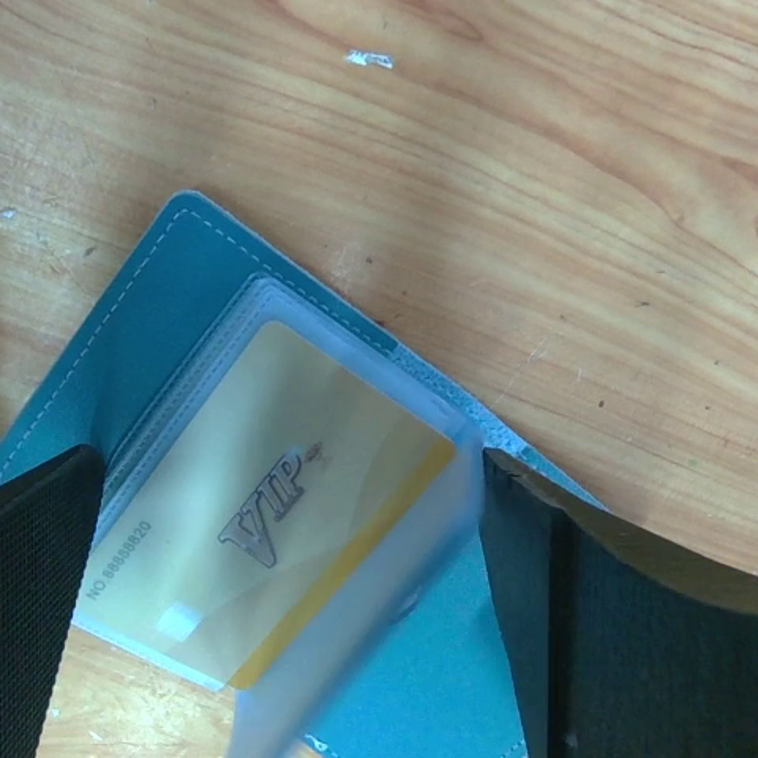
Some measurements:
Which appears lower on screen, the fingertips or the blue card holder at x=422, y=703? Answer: The blue card holder at x=422, y=703 is lower in the image.
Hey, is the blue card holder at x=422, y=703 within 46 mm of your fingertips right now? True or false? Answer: False.
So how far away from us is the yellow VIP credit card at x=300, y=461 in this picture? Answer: About 151 mm from the camera.
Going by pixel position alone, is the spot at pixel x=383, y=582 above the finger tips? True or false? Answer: False.
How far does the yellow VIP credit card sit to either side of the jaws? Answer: Estimate: 3 mm right.
